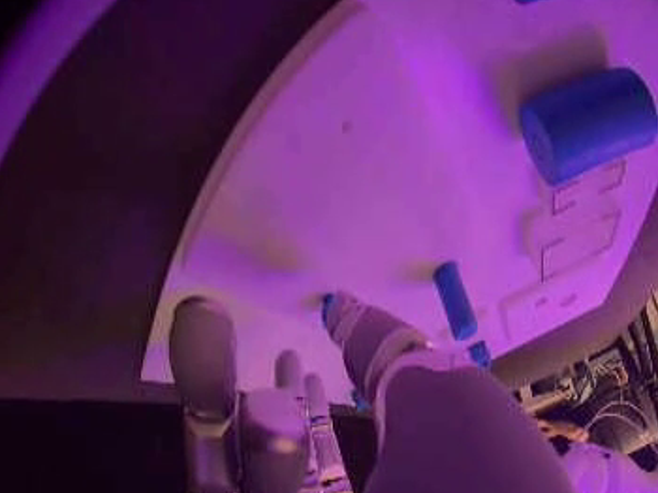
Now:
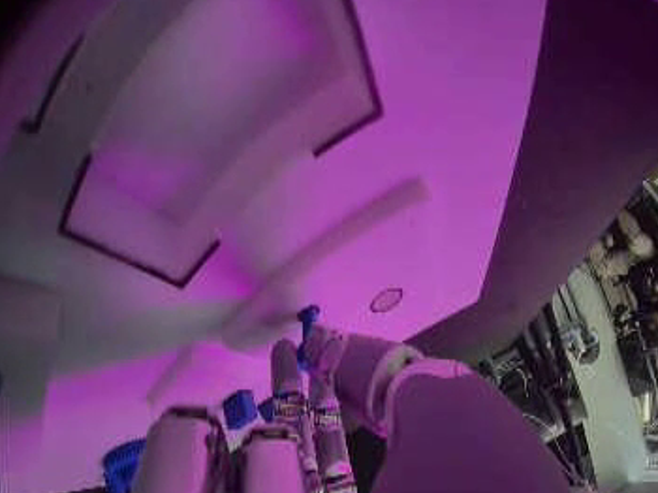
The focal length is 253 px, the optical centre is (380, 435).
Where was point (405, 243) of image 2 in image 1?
[585, 276]
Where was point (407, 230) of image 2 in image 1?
[588, 271]
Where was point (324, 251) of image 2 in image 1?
[562, 277]
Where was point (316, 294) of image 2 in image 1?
[549, 295]
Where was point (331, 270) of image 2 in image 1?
[560, 285]
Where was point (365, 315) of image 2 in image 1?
[555, 309]
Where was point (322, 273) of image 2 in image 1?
[557, 286]
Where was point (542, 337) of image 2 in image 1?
[639, 340]
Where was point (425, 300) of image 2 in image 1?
[579, 303]
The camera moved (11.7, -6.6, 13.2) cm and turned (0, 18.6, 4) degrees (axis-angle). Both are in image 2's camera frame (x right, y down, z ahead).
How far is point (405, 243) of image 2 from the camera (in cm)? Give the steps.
Same point in image 1: (585, 276)
Lens distortion: too large to triangulate
Depth by eye ~ 11.3 cm
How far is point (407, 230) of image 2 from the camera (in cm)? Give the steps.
Same point in image 1: (588, 271)
Lens distortion: too large to triangulate
Depth by eye ~ 10.5 cm
